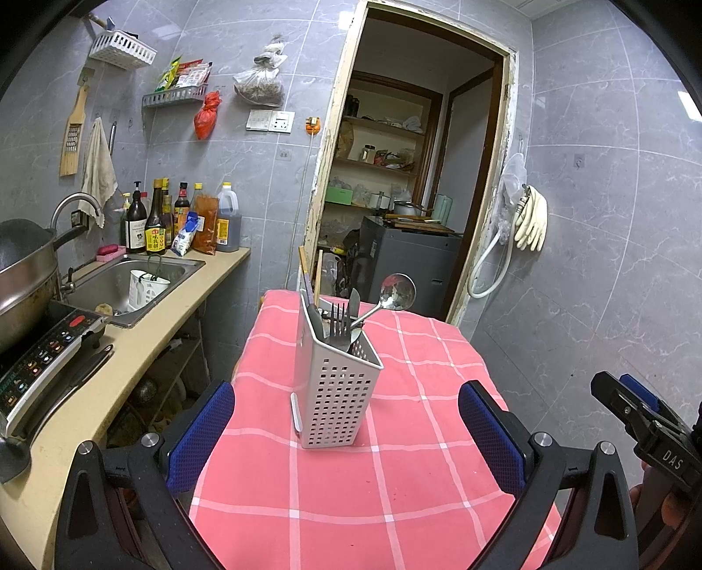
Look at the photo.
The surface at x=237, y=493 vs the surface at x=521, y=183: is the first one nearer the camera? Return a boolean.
True
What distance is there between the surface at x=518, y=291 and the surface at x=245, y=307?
113.2 cm
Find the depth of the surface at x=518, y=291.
92.2 cm
